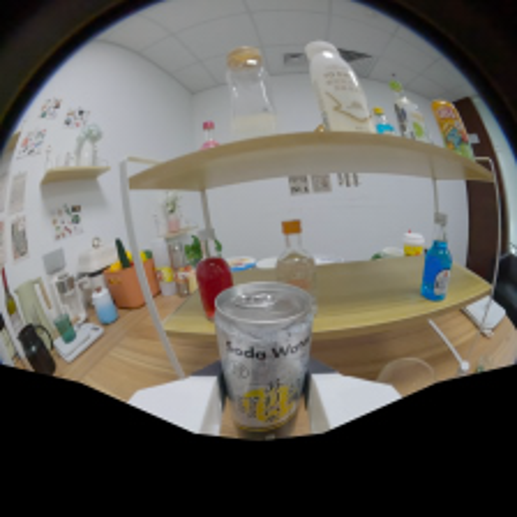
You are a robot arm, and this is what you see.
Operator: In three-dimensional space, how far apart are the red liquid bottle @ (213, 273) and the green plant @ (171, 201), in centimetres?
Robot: ~132.5 centimeters.
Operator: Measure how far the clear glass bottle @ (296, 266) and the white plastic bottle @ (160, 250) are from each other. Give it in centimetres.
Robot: ~61.0 centimeters.
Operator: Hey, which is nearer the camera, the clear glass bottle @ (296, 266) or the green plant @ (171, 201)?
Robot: The clear glass bottle.
